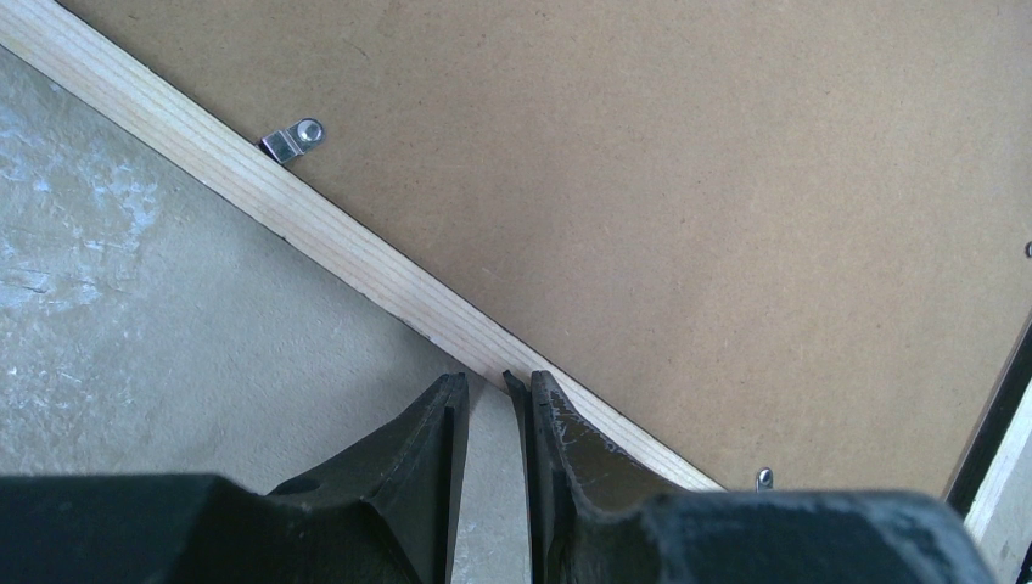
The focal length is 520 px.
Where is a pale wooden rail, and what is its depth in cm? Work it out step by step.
Pixel: (353, 250)
Edge pixels: (338, 276), (369, 231)
Apparent size = √((369 - 338)² + (276 - 231)²) = 55 px
Real size ≈ 1.4 cm
Depth = focal length · real size / apparent size = 520 · 1.4 / 55 = 13.2 cm
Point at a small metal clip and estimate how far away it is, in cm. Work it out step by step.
Pixel: (292, 140)
Edge pixels: (267, 153), (322, 127)
Apparent size = √((322 - 267)² + (153 - 127)²) = 61 px
Real size ≈ 1.6 cm
Depth = focal length · real size / apparent size = 520 · 1.6 / 61 = 13.6 cm
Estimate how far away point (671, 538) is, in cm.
3.0
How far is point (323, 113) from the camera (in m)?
0.140
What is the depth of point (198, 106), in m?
0.130
